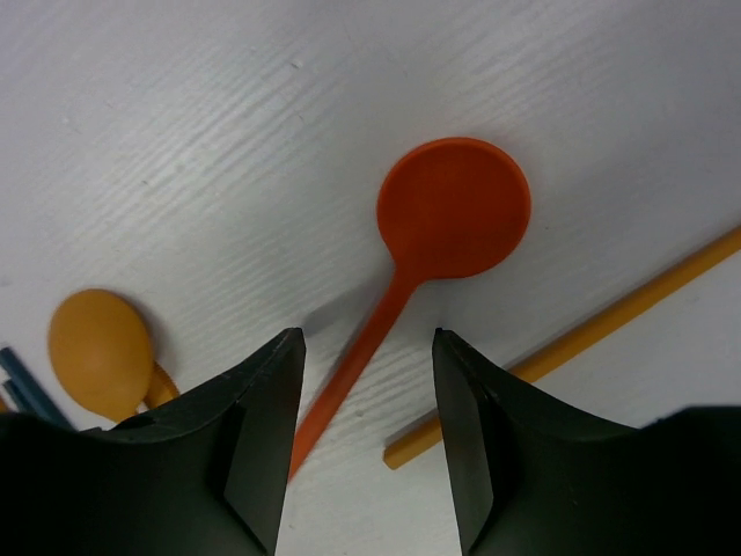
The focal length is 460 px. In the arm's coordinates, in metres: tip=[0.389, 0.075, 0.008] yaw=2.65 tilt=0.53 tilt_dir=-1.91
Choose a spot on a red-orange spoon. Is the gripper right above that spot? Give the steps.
Red-orange spoon: pixel (454, 199)
Where the gripper would land: (366, 338)
Gap right in the image ≈ 0.025 m
Gap up in the image ≈ 0.047 m
Image right, in the arm's axes = (cos(yaw), sin(yaw)) = (cos(2.65), sin(2.65)) = (-0.882, 0.472)
Image up, in the arm's axes = (-sin(yaw), cos(yaw)) = (-0.472, -0.882)
Move = gap right × image right + gap up × image up = 0.025 × (-0.882, 0.472) + 0.047 × (-0.472, -0.882) = (-0.044, -0.030) m
Target = tip + move = (0.389, 0.075) + (-0.044, -0.030) = (0.345, 0.045) m
Distance to move = √((-0.044)² + (-0.030)²) = 0.053 m
Lined up (within 0.02 m)? 0.053 ≥ 0.02, so no
